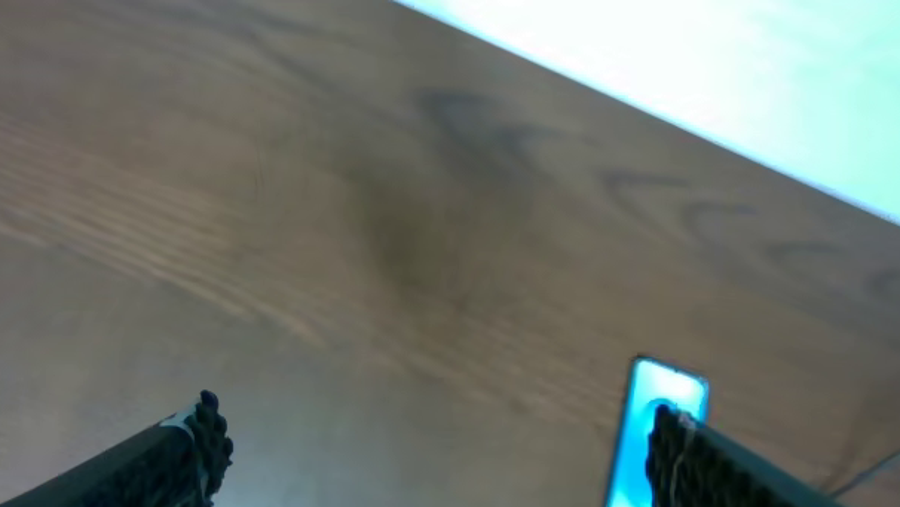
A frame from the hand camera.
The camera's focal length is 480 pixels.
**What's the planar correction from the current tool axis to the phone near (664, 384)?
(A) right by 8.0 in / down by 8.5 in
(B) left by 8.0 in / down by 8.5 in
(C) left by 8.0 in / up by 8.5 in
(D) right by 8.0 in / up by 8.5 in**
A

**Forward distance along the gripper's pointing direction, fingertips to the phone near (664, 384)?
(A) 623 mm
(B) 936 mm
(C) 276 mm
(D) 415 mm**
C

